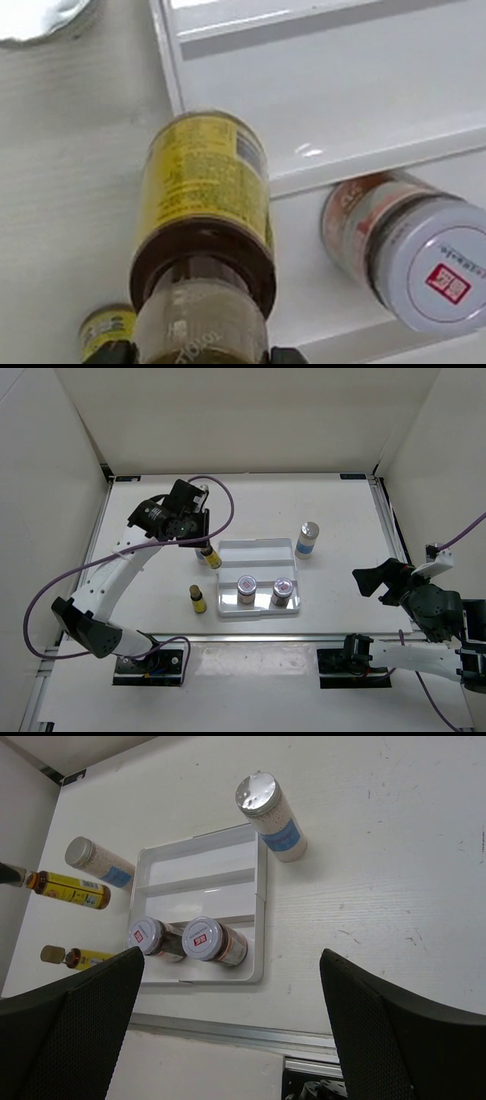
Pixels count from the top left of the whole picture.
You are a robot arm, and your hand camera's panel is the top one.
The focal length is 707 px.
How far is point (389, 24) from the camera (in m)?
0.361
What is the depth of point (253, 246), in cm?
17.3
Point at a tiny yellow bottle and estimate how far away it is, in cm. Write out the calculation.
Pixel: (203, 188)
Opposite edges: (132, 286), (275, 286)
Size in the image = 275 - 132 = 143 px
Real size: about 3.6 cm
Depth = focal length * real size / size in the image = 707 * 3.6 / 143 = 17.8 cm
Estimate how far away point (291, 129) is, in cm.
37.0
